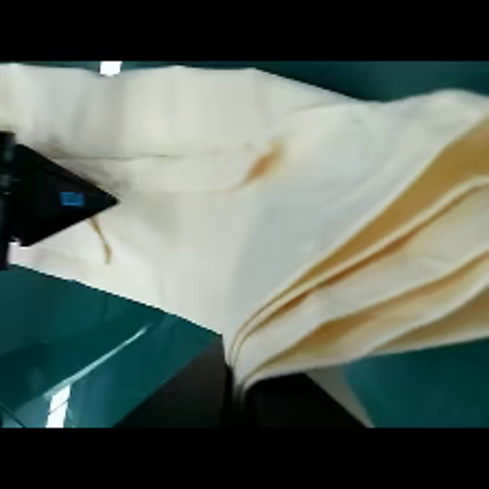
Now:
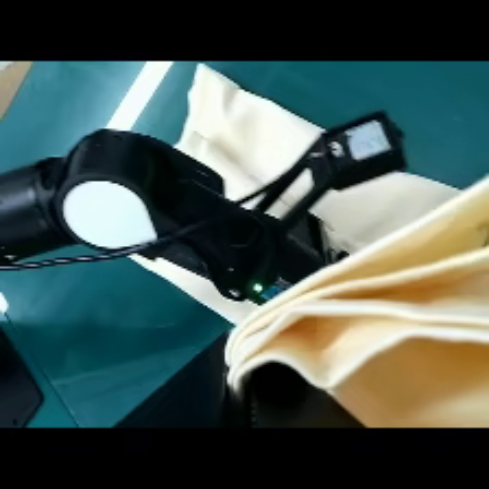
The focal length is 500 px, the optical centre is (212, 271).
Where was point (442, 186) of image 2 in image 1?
[174, 67]
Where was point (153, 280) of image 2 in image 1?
[24, 272]
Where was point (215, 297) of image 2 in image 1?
[67, 264]
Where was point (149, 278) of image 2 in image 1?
[21, 272]
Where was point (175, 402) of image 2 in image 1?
on the gripper
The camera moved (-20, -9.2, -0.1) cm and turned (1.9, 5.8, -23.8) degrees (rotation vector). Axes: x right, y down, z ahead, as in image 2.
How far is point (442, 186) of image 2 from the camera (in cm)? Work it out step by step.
In image 1: (174, 67)
Lens distortion: small
Corrected for the turn = (174, 67) rotated by (-1.9, -5.8, 23.8) degrees = (207, 77)
Shift in x = 207 - 442 = -235 px
Pixels from centre = 207 - 212 = -5 px
Depth = (focal length * move right - pixels from centre * move ahead) / shift = (500 * (-20) - (-5) * (-0.1)) / (-235) = (-10000 - 0.5) / (-235) = -10000.5 / (-235) = 42.6 cm
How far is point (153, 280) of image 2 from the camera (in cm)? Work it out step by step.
In image 1: (24, 272)
Lens distortion: small
Corrected for the turn = (24, 272) rotated by (-1.9, -5.8, 23.8) degrees = (-21, 199)
Shift in x = -21 - 153 = -174 px
Pixels from centre = -21 - 212 = -233 px
Depth = (focal length * move right - pixels from centre * move ahead) / shift = (500 * (-20) - (-233) * (-0.1)) / (-174) = (-10000 - 23.3) / (-174) = -10023.3 / (-174) = 57.6 cm
